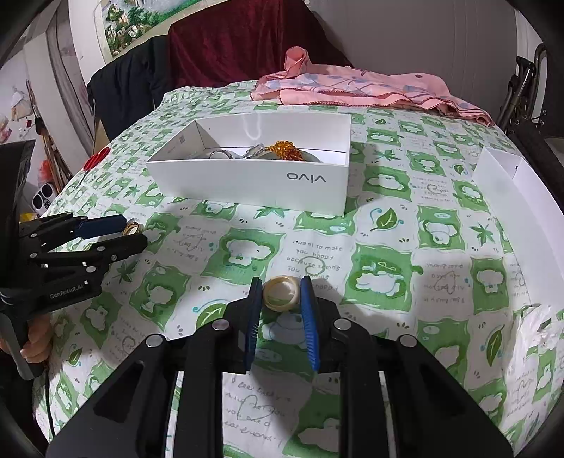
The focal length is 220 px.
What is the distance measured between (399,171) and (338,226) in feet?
0.324

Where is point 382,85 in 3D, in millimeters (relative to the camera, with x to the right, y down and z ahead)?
(206, -292, 327)

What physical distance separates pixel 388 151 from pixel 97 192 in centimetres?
41.6

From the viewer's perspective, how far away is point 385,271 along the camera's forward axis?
0.124 metres

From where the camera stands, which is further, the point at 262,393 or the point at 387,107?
the point at 387,107

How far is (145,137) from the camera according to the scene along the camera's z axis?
14.21 inches

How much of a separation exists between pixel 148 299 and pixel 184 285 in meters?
0.032

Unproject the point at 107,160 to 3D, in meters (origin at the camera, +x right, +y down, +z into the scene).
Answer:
(-0.371, -0.152, 0.337)

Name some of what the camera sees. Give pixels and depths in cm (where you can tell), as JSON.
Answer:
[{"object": "cream ring", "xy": [281, 291]}, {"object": "white box", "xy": [247, 183], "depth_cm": 16.2}]

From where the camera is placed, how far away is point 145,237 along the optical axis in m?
0.166

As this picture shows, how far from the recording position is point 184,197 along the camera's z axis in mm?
201

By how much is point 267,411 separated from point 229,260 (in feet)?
0.330

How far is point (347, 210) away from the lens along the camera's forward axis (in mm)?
161

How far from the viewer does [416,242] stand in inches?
5.24

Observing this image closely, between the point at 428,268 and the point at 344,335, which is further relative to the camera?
the point at 428,268

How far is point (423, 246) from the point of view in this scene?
13.0 centimetres

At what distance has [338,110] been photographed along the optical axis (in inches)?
11.58
